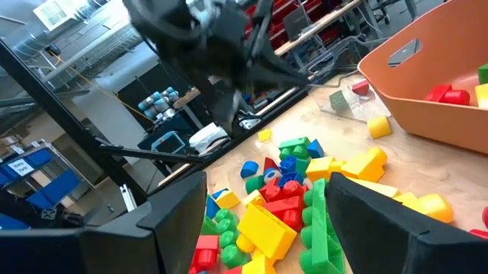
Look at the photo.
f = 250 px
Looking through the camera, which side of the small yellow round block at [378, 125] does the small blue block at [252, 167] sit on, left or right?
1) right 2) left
2) left
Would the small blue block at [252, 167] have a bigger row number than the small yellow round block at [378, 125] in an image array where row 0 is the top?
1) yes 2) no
1) yes
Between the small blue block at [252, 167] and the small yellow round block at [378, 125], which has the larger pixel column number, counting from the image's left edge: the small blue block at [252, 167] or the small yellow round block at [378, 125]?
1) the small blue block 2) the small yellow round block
2) the small yellow round block
